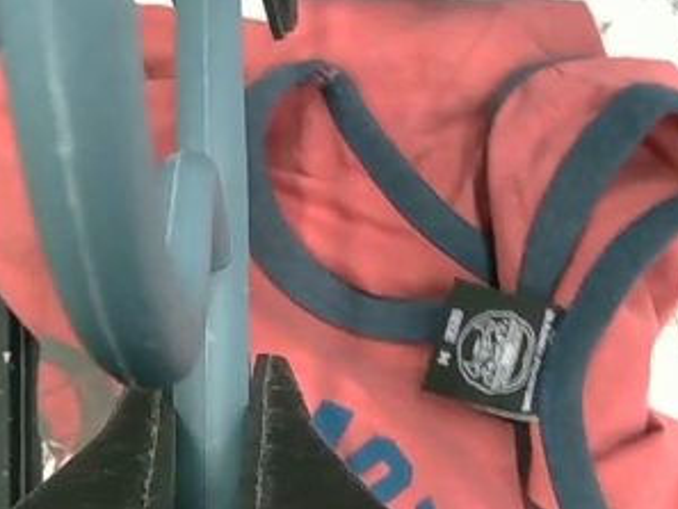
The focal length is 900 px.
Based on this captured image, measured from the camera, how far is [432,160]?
335 mm

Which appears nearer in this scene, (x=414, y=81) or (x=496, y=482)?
(x=496, y=482)

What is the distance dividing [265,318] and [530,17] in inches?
6.07

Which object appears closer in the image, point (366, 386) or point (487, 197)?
point (366, 386)

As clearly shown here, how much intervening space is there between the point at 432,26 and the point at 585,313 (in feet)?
0.387

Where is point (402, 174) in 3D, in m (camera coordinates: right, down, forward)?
(0.022, -0.029, 0.324)

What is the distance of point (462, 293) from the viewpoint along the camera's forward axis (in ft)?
0.945

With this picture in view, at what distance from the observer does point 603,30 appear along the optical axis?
15.07 inches

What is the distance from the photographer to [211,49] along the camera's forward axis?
0.130 m

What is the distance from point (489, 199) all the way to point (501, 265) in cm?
2.3

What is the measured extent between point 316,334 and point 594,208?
0.100 m

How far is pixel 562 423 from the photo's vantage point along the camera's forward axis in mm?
297

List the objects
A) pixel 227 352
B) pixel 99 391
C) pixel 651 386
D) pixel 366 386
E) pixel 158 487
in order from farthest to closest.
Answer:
pixel 651 386 → pixel 99 391 → pixel 366 386 → pixel 227 352 → pixel 158 487

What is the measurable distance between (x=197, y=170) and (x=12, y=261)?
0.246 meters

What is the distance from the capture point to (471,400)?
0.954 ft

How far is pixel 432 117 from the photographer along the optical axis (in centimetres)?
33.2

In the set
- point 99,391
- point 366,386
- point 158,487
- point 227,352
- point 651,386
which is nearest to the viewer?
point 158,487

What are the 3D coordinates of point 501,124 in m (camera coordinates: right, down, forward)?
(0.055, -0.044, 0.313)

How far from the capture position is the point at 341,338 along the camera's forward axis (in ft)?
1.039

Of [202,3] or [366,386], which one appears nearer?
[202,3]

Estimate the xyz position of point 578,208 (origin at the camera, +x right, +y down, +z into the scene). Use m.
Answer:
(0.077, -0.015, 0.297)

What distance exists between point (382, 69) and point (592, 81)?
0.072 metres

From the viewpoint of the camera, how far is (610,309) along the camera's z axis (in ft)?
0.961
